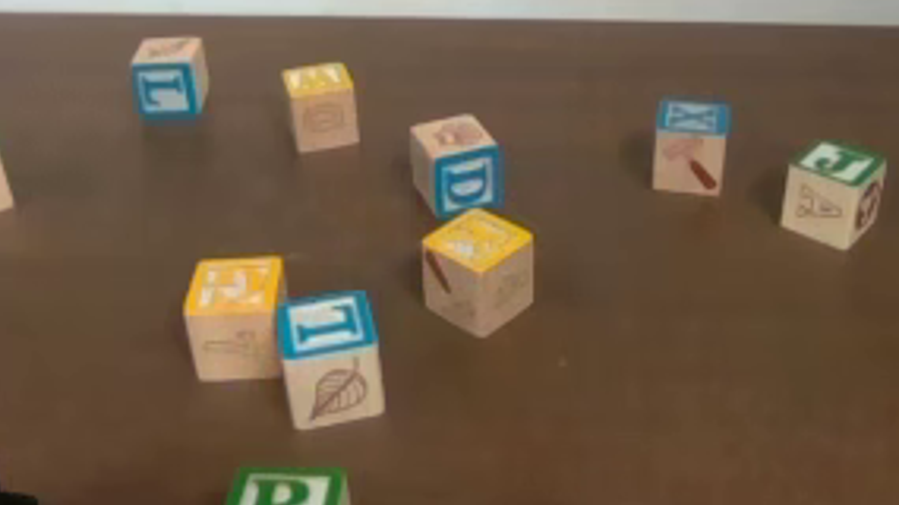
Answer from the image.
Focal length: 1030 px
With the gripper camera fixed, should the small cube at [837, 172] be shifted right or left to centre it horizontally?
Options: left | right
left
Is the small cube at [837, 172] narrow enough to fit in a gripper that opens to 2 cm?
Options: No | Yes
No
